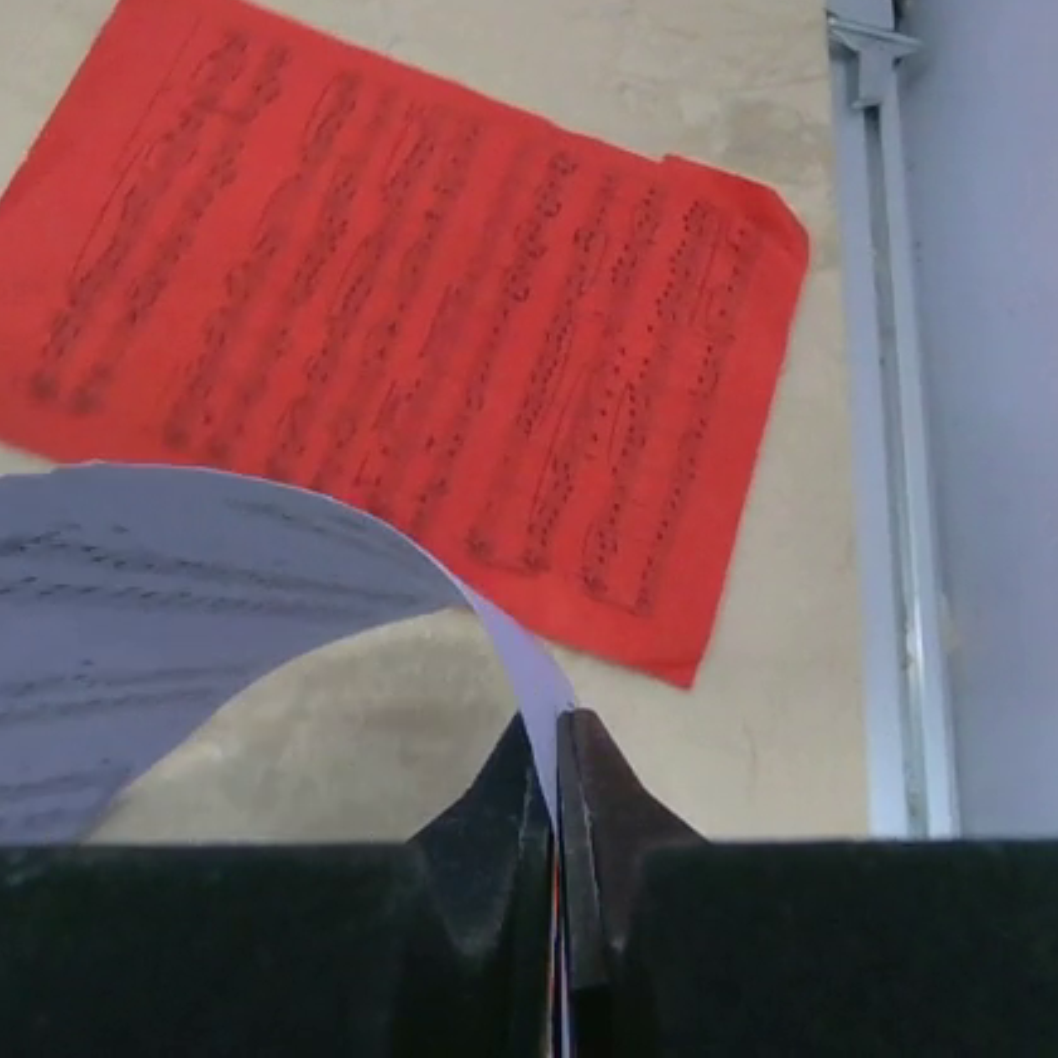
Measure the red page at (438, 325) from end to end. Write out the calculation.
Real size ≈ 29.4 cm
Opposite edges: (18, 174), (757, 440)
Apparent size = √((757 − 18)² + (440 − 174)²) = 785 px
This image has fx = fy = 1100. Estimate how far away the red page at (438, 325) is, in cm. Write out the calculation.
Distance = focal length × real size ÷ apparent size = 1100 × 29.4 ÷ 785 = 41.2 cm
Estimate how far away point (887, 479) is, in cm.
45.9
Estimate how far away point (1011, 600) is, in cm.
42.8
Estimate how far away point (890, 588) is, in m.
0.432
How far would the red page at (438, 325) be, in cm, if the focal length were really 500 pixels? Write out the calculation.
Distance = focal length × real size ÷ apparent size = 500 × 29.4 ÷ 785 = 18.7 cm
